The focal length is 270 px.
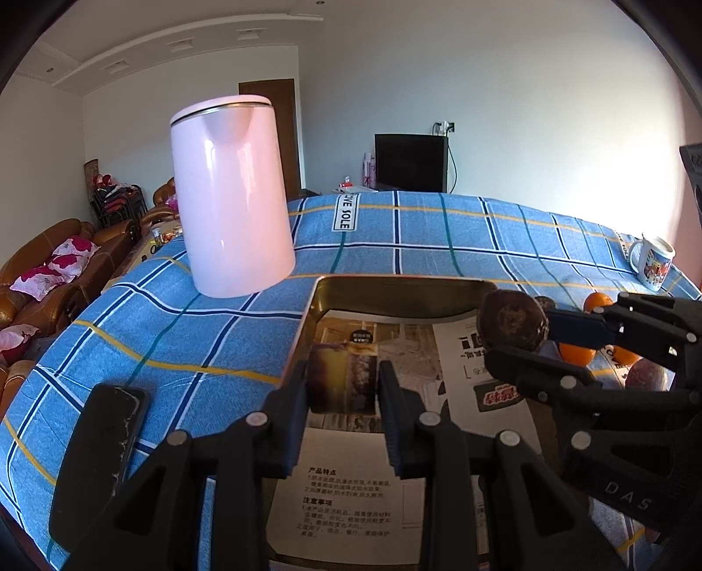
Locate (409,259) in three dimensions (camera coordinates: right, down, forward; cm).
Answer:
(8.5, -5.4, 34.0)

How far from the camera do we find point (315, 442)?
142 mm

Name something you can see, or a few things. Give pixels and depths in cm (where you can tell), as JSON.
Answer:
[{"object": "brown fruit chunk", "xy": [342, 378], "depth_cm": 10.3}, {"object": "oranges", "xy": [577, 352]}, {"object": "tin tray", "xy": [395, 288], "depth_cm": 22.4}]

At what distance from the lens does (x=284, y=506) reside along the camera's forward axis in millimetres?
107

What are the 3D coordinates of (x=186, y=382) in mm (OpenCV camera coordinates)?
(-122, 64, 176)

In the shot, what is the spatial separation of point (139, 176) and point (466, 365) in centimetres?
439.9

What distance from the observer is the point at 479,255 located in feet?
1.12

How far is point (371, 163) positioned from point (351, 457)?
2.41 meters

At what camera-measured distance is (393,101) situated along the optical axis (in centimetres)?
175.2

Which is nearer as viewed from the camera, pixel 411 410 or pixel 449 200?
pixel 411 410

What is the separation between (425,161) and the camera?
151.5 centimetres

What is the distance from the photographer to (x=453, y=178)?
5.089 ft

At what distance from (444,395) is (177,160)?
12.61 inches

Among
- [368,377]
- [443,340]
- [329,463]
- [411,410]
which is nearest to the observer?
[411,410]

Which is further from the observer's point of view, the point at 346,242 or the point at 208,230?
the point at 346,242

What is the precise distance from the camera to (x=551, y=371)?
0.08 metres

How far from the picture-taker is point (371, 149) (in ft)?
7.44
